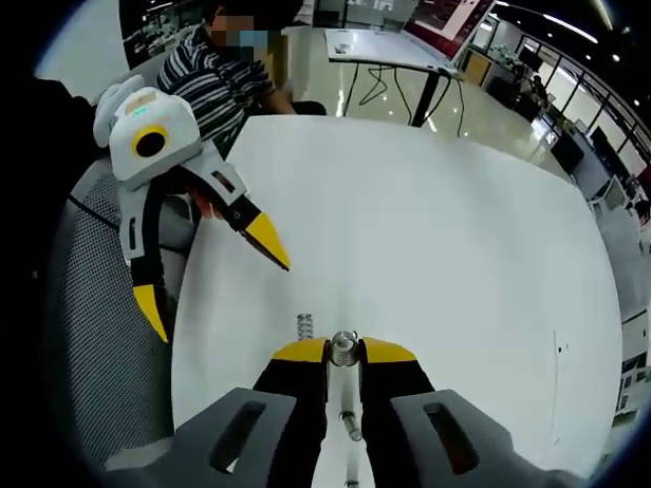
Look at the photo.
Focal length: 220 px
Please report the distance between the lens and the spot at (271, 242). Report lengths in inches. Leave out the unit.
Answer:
6.8
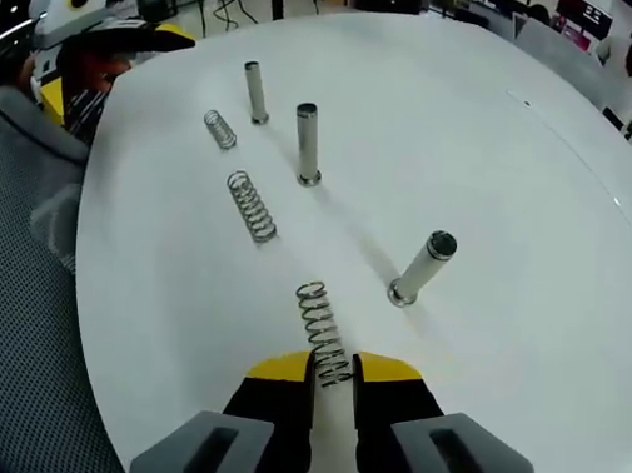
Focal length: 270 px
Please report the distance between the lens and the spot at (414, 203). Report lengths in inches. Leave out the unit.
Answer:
6.8
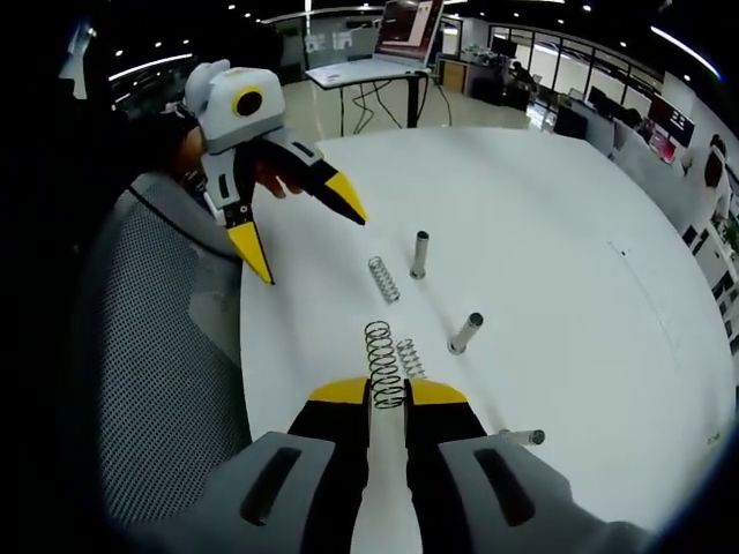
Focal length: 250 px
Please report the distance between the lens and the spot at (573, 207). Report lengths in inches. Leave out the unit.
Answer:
13.7
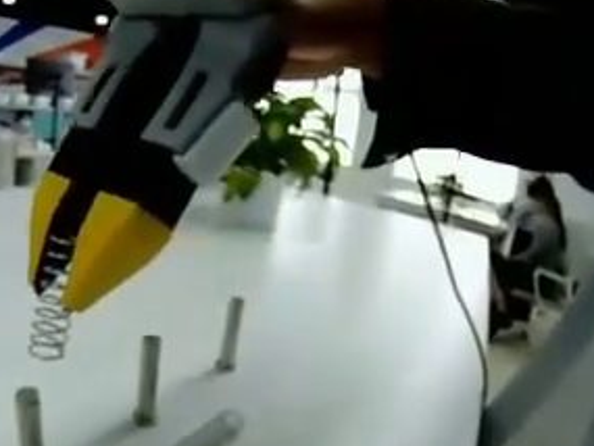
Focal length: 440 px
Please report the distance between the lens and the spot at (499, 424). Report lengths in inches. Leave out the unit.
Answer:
12.8
